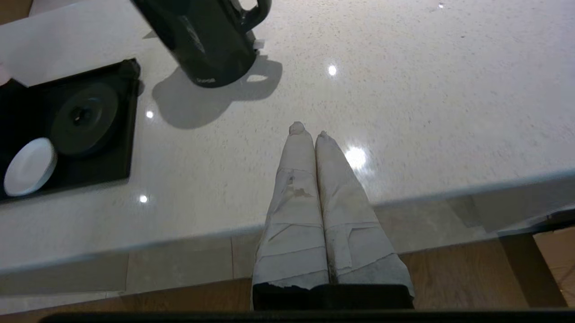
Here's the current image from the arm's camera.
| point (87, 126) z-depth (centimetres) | 48.8 |
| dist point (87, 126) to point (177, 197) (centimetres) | 21.9 |
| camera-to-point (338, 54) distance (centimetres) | 46.2 |
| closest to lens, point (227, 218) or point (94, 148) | point (227, 218) |
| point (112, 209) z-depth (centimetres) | 44.7 |
